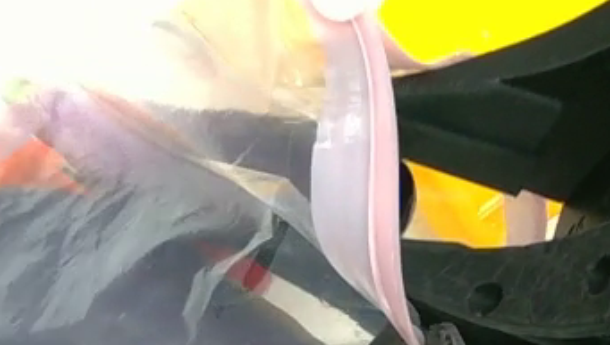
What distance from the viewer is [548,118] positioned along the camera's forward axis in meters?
0.197

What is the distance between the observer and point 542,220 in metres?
0.243

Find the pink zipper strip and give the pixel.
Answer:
(353, 165)

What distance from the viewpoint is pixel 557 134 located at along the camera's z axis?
20.2 centimetres

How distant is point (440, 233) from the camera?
0.424 meters

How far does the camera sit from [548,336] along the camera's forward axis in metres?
0.141

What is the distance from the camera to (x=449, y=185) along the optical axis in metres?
0.415

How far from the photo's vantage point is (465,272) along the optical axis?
165mm

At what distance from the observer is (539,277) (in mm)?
146
